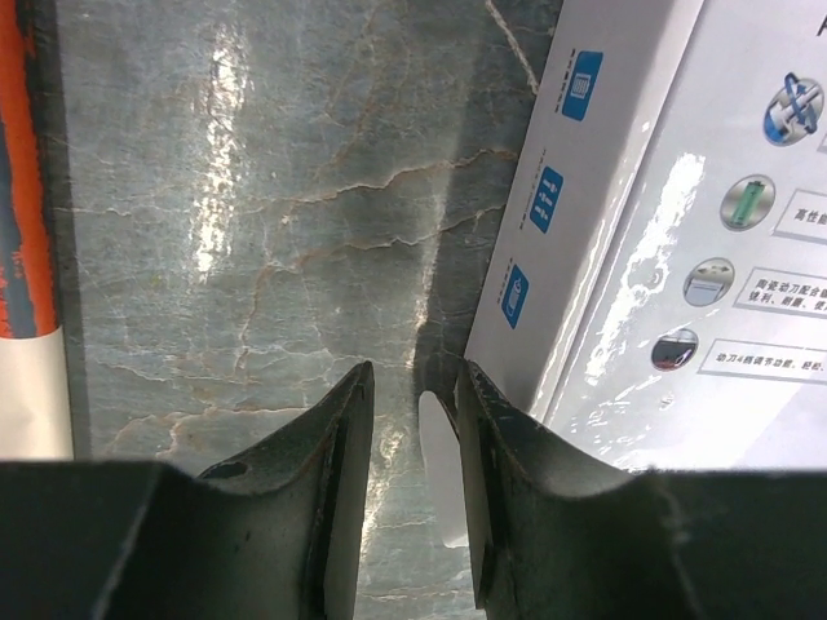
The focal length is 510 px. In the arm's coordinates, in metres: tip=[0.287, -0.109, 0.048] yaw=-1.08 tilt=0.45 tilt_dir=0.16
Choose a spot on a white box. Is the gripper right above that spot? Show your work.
White box: at (659, 264)
Spot straight below the gripper: (398, 315)
Error right in the picture ≈ 0.055 m
Error up in the picture ≈ 0.040 m
Picture right, in the arm's axes = (cos(yaw), sin(yaw)) = (cos(-1.08), sin(-1.08)) = (0.471, -0.882)
Picture up, in the arm's axes = (-sin(yaw), cos(yaw)) = (0.882, 0.471)
Move = error right × picture right + error up × picture up = 0.055 × (0.471, -0.882) + 0.040 × (0.882, 0.471) = (0.061, -0.030) m
New position = tip + move = (0.287, -0.109) + (0.061, -0.030) = (0.348, -0.139) m
Length of the move = √(0.061² + (-0.030)²) = 0.068 m
Lined up (within 0.02 m)? 0.068 ≥ 0.02, so no
